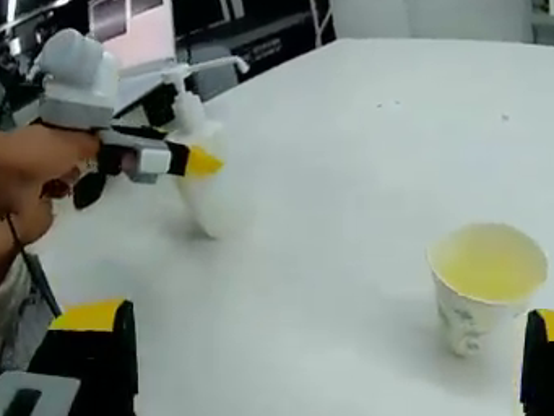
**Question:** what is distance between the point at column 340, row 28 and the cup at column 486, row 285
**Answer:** 291.2 cm

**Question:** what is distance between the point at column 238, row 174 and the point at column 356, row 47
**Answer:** 80.4 cm

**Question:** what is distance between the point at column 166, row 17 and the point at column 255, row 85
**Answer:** 34.5 cm

